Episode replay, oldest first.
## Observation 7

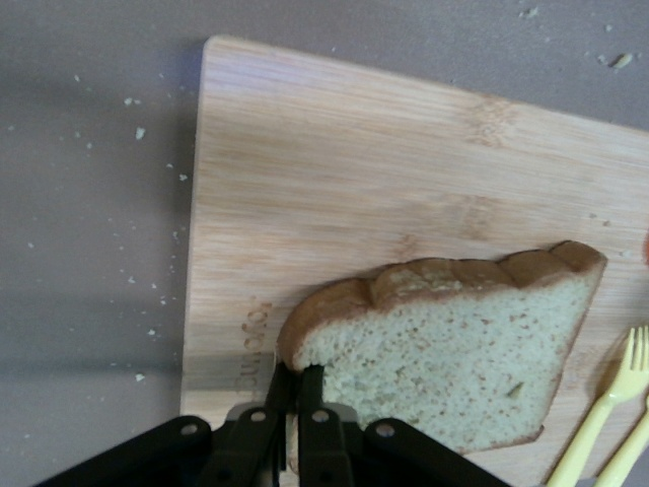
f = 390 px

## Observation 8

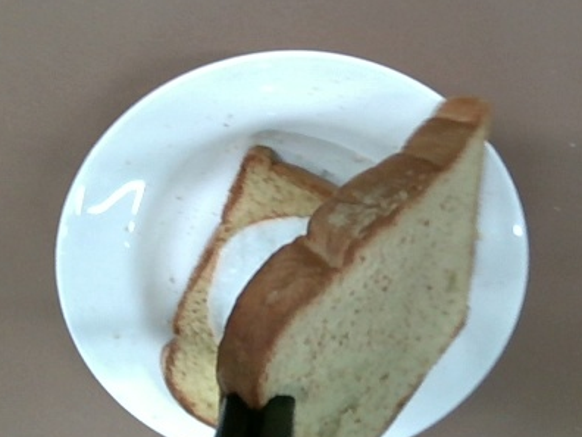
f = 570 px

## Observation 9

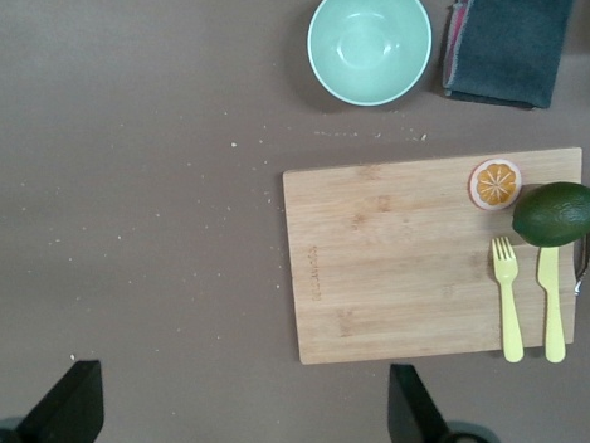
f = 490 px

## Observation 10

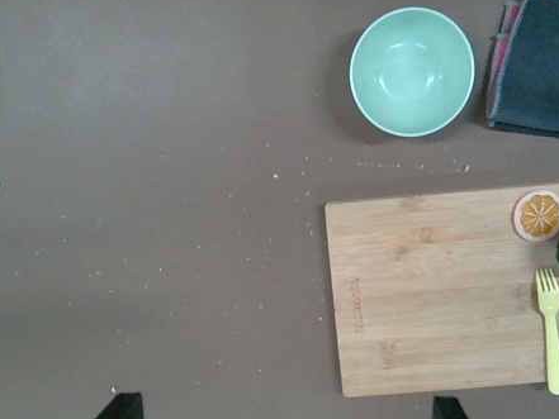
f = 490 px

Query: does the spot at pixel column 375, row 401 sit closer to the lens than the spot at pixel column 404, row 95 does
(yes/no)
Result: No
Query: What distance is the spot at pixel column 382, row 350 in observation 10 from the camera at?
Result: 558 mm
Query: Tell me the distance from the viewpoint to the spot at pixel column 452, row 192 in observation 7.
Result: 149 mm
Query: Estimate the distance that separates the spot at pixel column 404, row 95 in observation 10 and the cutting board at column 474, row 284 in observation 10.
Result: 222 mm
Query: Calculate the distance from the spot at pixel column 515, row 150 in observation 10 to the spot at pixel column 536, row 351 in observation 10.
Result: 234 mm
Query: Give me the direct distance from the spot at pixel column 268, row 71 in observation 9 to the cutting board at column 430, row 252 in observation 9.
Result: 272 mm
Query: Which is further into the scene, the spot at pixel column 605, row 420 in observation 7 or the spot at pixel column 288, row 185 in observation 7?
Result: The spot at pixel column 605, row 420 in observation 7
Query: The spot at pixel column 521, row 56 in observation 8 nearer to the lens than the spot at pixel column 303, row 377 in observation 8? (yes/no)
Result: No
